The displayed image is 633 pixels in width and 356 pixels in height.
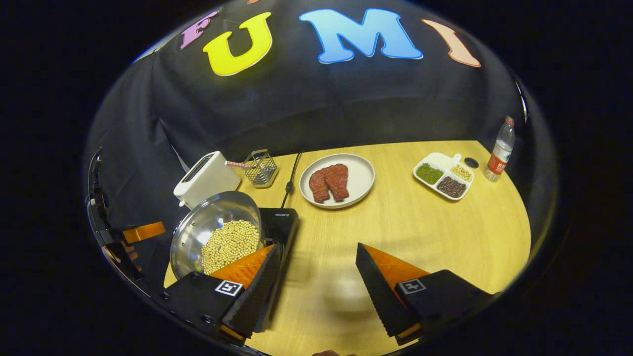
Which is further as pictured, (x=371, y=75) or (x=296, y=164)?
(x=296, y=164)

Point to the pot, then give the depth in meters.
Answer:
(205, 223), 0.319 meters

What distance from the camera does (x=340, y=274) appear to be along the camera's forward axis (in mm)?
256

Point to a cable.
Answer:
[290,184]

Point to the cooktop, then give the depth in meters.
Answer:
(283, 221), 0.323 meters

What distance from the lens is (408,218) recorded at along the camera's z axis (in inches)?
11.72

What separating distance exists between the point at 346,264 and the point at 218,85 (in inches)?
30.64

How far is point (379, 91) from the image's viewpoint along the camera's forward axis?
41.1 centimetres

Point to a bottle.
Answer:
(499, 151)

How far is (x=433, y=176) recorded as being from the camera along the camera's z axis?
1.108ft

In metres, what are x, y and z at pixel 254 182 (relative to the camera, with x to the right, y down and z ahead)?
(-0.219, 0.002, 0.520)

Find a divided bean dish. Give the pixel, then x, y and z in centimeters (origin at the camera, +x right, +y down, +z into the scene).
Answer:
[444,175], at (33.1, -1.7, 31.9)

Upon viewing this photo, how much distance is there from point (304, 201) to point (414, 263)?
32.6 centimetres

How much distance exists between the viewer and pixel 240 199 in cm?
31.1

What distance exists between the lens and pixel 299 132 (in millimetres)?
585

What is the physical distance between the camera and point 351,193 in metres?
0.40

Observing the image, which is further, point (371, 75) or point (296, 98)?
point (296, 98)

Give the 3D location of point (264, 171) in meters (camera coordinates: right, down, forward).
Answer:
(-0.186, -0.041, 0.531)

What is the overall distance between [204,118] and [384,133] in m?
0.79

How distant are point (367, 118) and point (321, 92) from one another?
186 millimetres

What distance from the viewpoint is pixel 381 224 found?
312mm

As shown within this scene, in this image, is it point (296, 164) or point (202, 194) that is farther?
point (296, 164)
